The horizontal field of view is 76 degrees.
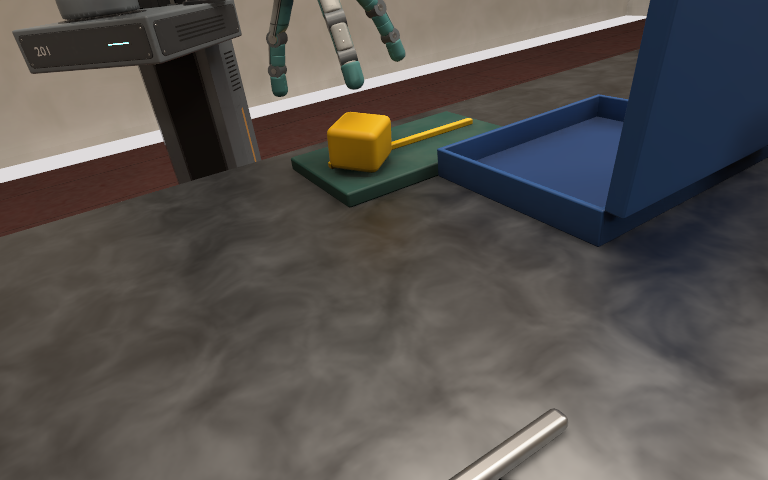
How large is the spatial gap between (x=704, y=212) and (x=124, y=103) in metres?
4.310

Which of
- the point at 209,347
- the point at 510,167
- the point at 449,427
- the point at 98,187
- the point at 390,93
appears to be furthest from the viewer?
the point at 390,93

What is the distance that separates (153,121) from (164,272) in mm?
4105

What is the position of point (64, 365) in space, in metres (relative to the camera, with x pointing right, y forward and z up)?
(-0.232, 0.356, -0.091)

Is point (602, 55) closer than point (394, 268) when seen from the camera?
No

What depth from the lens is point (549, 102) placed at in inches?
31.01

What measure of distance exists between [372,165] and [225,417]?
326mm

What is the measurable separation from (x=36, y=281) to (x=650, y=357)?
524 millimetres

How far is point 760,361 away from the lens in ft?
0.948

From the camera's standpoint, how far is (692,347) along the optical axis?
0.998 ft

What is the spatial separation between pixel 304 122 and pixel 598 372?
371.7cm

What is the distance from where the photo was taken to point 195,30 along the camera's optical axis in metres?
0.970

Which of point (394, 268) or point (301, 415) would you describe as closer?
point (301, 415)

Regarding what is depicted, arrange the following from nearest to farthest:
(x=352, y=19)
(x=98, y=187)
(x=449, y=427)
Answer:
(x=449, y=427), (x=98, y=187), (x=352, y=19)

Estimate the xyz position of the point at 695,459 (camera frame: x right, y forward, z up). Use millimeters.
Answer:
(153, 241, -108)

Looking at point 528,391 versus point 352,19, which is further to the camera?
point 352,19

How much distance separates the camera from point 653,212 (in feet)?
1.432

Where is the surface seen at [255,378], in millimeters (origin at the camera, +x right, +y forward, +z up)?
(-85, 323, -91)

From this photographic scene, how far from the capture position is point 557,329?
13.05 inches

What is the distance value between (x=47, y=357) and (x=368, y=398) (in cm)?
25.2

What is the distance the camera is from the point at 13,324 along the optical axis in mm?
410

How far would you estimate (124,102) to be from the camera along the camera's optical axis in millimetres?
3893

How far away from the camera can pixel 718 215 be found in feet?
1.425
